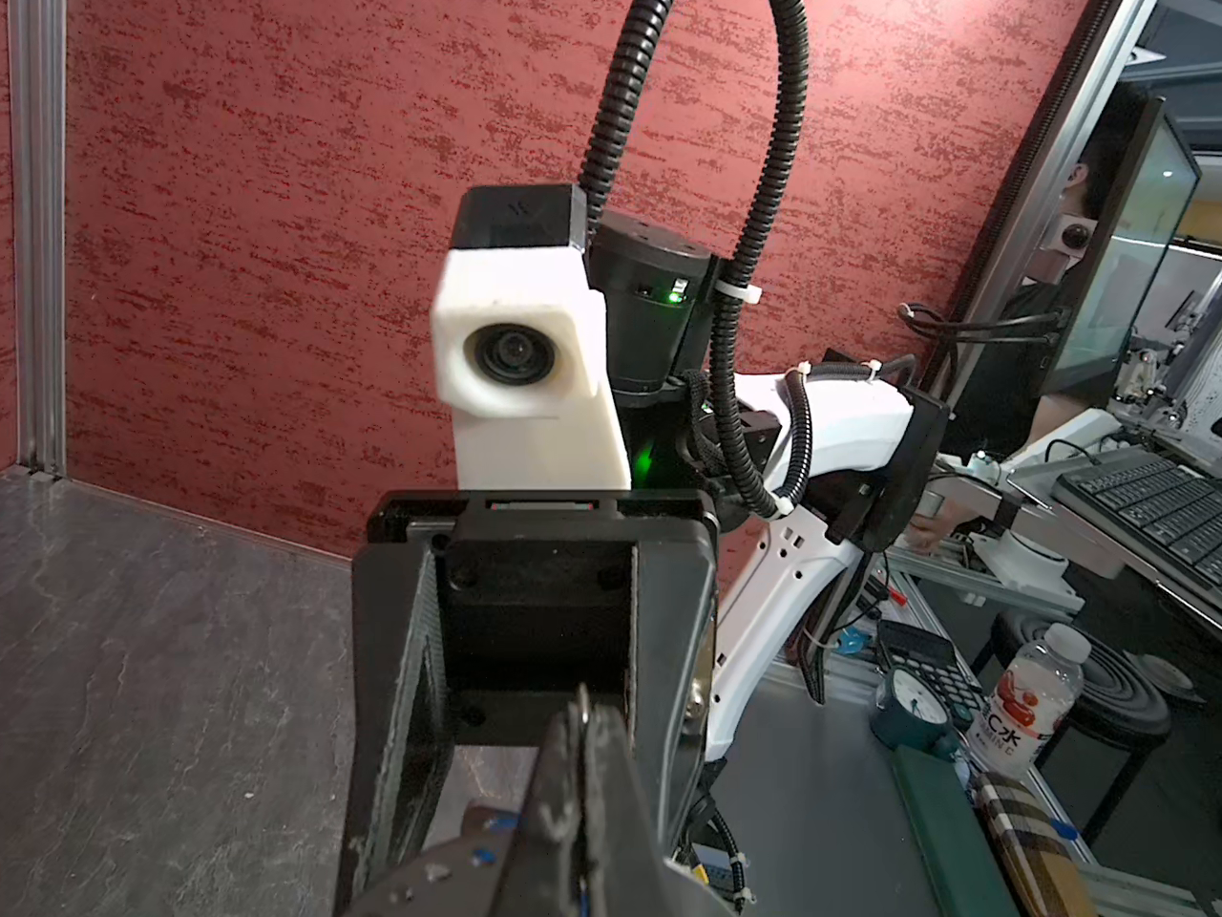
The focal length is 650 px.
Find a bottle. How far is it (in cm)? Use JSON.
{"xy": [1038, 688], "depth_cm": 72.0}
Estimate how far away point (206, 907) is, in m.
0.452
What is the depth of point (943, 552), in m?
1.272
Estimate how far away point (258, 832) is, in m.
0.501
